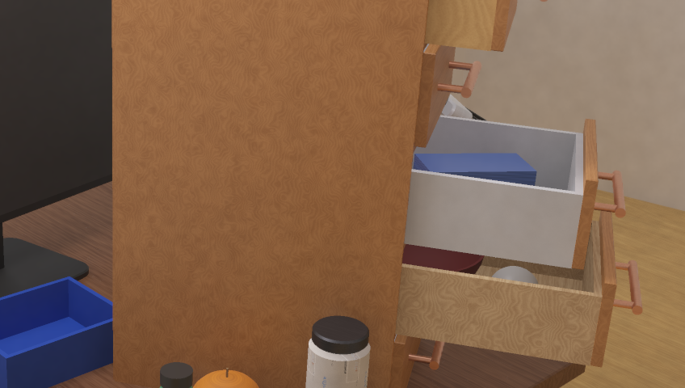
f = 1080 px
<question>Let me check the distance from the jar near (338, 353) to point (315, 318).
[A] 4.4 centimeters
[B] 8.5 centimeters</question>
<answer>B</answer>
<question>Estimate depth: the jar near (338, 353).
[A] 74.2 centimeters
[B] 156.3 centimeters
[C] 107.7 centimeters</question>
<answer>C</answer>
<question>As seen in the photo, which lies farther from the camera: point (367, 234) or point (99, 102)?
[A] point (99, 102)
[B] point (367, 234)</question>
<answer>A</answer>
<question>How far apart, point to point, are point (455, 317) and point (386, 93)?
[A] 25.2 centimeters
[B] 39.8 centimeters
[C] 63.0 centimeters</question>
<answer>A</answer>
